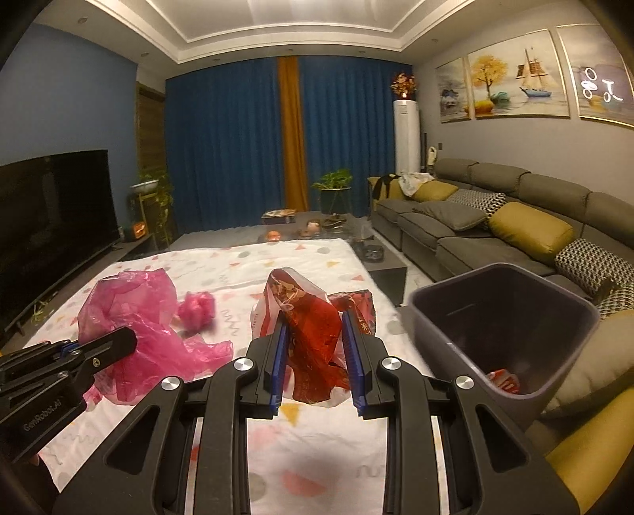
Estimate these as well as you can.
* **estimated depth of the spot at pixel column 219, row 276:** 20.0 in
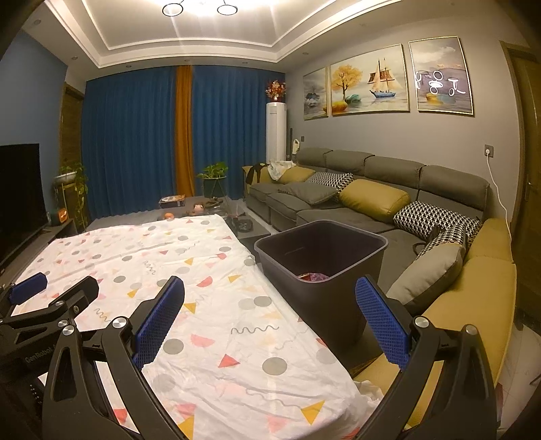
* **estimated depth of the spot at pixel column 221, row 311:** 12.9 in
